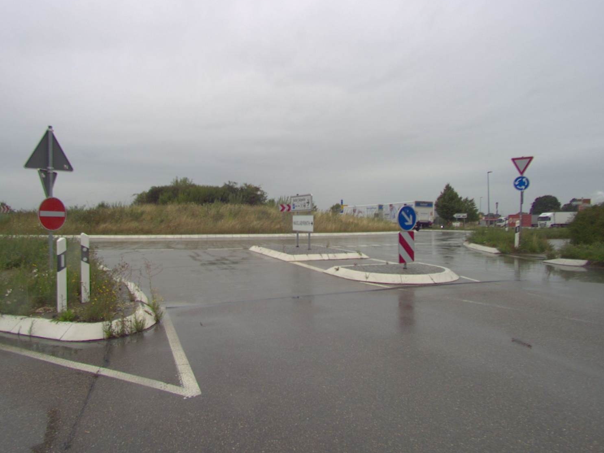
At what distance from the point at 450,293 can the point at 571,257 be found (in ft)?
22.0

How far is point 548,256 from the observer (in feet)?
46.6

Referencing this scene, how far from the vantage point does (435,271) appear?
9.74 m

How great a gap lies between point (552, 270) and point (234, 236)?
51.9 ft

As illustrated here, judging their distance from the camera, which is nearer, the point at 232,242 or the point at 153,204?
the point at 232,242

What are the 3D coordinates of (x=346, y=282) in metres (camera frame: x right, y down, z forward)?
(0.99, 1.24, 9.46)

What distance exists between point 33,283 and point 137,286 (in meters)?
2.63

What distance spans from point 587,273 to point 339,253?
7.42 meters

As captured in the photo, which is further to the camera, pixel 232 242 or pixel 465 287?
pixel 232 242

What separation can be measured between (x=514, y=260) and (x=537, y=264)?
2.50ft

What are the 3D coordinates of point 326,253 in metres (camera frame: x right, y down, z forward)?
(0.79, 0.88, 13.76)

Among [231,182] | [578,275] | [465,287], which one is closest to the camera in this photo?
[465,287]

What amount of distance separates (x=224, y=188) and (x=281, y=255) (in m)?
31.5

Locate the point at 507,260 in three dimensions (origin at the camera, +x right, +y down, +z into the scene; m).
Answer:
(8.26, 1.34, 17.45)

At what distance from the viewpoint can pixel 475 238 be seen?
21.0m

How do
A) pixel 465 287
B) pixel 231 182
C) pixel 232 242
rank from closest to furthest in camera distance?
pixel 465 287 < pixel 232 242 < pixel 231 182

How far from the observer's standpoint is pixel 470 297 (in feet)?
24.5

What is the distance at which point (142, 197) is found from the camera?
45.0m

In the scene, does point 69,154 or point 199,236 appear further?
point 199,236

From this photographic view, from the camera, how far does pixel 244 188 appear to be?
44.8 meters

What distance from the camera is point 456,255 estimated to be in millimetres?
9591

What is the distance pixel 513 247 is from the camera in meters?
17.2

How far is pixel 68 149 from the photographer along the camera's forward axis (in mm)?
7051
